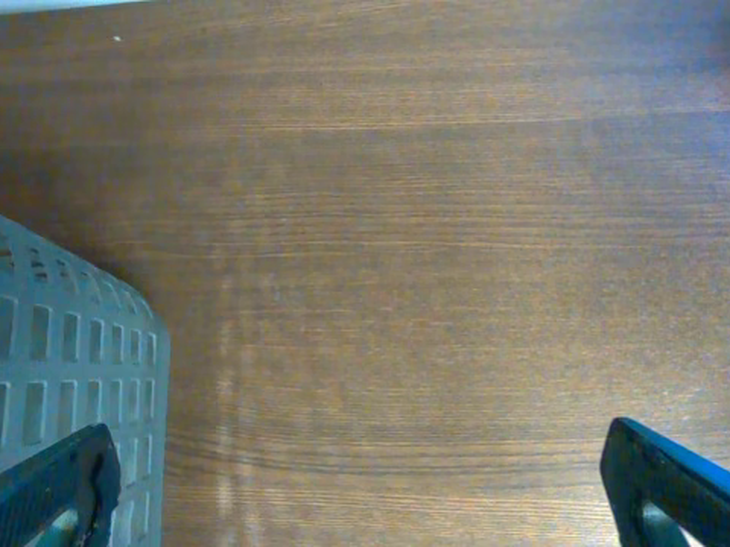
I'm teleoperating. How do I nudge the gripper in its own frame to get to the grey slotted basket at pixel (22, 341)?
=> left: 6.0 inches, then down: 2.0 inches, then forward: 4.4 inches
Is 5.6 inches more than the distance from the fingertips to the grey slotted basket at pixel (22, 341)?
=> no
